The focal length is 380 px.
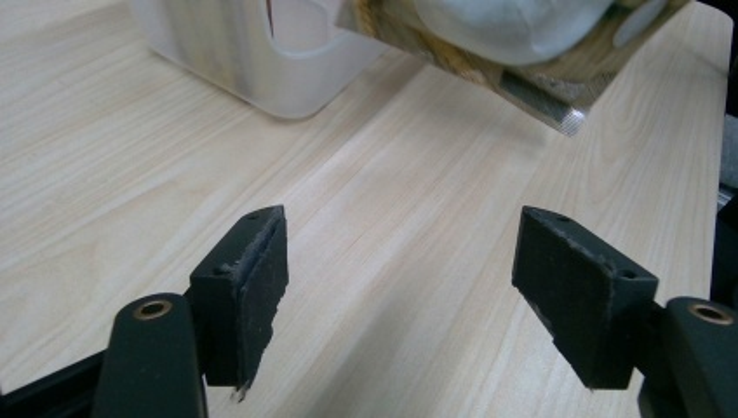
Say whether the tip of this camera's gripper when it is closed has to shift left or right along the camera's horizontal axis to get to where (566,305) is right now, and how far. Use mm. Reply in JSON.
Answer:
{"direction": "right", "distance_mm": 33}

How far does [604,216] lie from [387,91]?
15.5 cm

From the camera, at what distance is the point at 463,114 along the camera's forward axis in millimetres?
253

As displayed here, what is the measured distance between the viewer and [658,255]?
20.6 cm

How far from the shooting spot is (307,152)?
21.4cm

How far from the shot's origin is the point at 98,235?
16.8 cm

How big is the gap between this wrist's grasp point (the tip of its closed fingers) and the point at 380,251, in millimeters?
72

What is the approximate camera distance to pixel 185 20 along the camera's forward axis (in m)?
0.20

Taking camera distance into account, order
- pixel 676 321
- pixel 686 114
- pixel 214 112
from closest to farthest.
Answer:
1. pixel 676 321
2. pixel 214 112
3. pixel 686 114

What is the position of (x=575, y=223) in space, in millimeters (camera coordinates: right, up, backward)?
(49, -3, -89)

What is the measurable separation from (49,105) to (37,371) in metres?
0.15

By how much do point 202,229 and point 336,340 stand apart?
8.2 cm

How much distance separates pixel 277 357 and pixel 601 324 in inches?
4.67

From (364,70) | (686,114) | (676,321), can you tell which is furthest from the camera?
(686,114)

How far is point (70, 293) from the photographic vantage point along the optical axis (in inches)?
5.99

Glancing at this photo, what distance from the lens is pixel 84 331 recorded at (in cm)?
14.5

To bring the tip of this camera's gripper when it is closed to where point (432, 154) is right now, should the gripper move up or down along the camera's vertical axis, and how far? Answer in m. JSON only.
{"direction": "up", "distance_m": 0.041}

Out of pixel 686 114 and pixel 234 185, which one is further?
pixel 686 114

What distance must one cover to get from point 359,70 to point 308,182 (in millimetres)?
94

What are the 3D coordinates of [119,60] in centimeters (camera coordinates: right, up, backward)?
(-15.8, 9.4, -23.7)

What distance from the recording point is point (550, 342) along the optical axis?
169 millimetres

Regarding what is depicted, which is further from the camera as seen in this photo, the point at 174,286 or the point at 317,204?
the point at 317,204

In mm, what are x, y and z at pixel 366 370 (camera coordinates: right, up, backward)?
(-1, -65, -151)

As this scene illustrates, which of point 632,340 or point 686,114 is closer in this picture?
point 632,340

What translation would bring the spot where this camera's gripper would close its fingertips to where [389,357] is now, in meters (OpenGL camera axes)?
(-0.001, -0.054, -0.042)

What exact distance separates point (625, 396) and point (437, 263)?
95 millimetres

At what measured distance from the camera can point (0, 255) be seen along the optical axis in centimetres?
15.8
